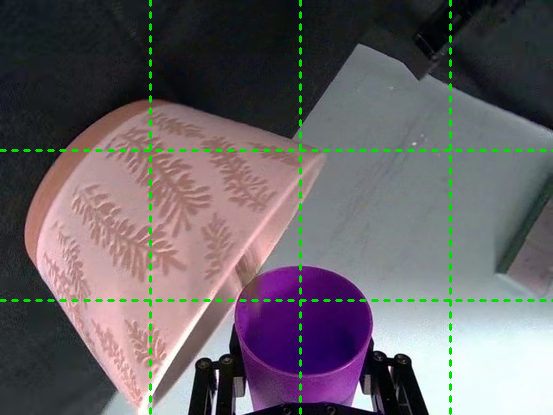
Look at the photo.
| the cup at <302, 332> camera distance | 16.3 cm |
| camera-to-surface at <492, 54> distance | 65.3 cm |
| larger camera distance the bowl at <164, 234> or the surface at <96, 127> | the surface at <96, 127> |
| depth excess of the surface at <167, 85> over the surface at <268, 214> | 5.0 cm |
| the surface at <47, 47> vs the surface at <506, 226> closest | the surface at <47, 47> |
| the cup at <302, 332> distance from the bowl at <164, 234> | 9.3 cm |
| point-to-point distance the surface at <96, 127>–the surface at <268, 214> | 7.6 cm |
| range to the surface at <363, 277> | 73.1 cm |
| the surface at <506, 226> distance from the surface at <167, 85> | 80.7 cm |
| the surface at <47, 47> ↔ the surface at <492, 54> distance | 78.1 cm |
